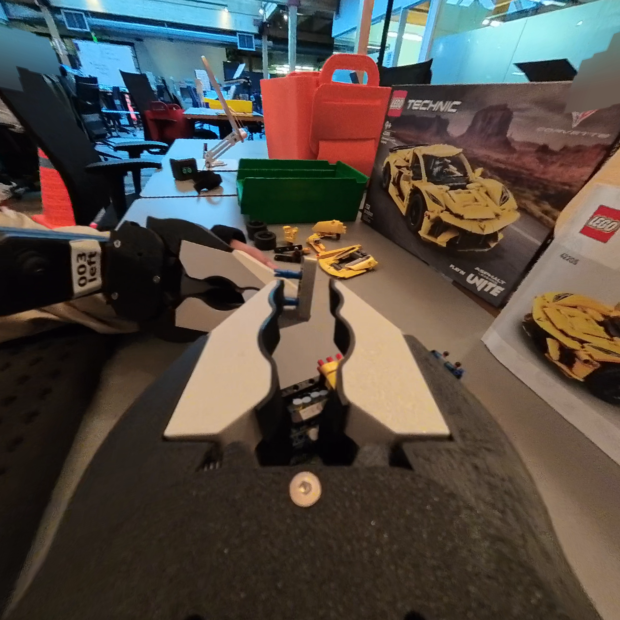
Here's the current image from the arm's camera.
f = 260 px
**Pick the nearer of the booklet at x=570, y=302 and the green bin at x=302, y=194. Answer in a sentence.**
The booklet is closer to the camera.

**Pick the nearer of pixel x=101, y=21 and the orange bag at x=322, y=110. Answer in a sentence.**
The orange bag at x=322, y=110 is closer to the camera.

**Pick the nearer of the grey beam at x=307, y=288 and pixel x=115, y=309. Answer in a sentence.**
The grey beam at x=307, y=288 is closer to the camera.

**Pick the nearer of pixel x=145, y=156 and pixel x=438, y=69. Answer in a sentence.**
Pixel x=145, y=156 is closer to the camera.

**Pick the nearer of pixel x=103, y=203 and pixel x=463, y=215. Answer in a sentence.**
Pixel x=463, y=215 is closer to the camera.

